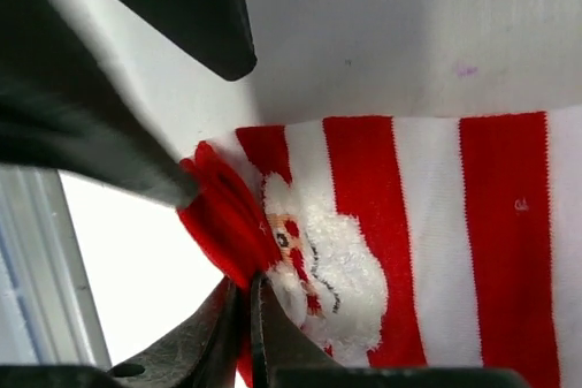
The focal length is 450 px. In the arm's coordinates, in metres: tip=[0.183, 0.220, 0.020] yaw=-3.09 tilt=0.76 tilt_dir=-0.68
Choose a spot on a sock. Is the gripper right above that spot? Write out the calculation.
Sock: pixel (415, 241)
Spot straight below the gripper: (267, 272)
Offset right in the image: about 0.051 m
Offset up in the image: about 0.027 m
Image right, in the arm's axes = (cos(yaw), sin(yaw)) = (cos(-3.09), sin(-3.09)) = (-0.999, -0.052)
Image up, in the arm's axes = (-sin(yaw), cos(yaw)) = (0.052, -0.999)
Move = offset right * image right + offset up * image up = 0.051 * (-0.999, -0.052) + 0.027 * (0.052, -0.999) = (-0.050, -0.030) m
New position = tip + move = (0.183, 0.220) + (-0.050, -0.030) = (0.133, 0.190) m
Length of the move = sqrt((-0.050)^2 + (-0.030)^2) = 0.058 m
Lined up (within 0.02 m)? 0.058 >= 0.02, so no
